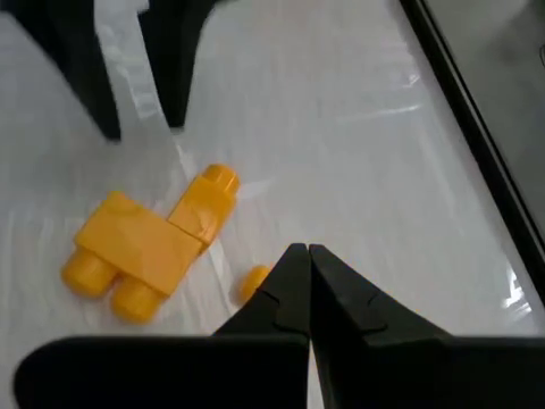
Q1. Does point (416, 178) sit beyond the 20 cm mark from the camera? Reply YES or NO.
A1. YES.

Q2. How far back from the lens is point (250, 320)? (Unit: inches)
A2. 2.5 in.

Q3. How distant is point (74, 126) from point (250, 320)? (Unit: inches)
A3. 9.7 in.

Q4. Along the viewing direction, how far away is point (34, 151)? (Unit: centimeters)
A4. 24.0 cm.

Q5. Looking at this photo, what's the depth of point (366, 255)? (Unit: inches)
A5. 12.0 in.

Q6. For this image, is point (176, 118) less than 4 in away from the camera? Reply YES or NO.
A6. NO.

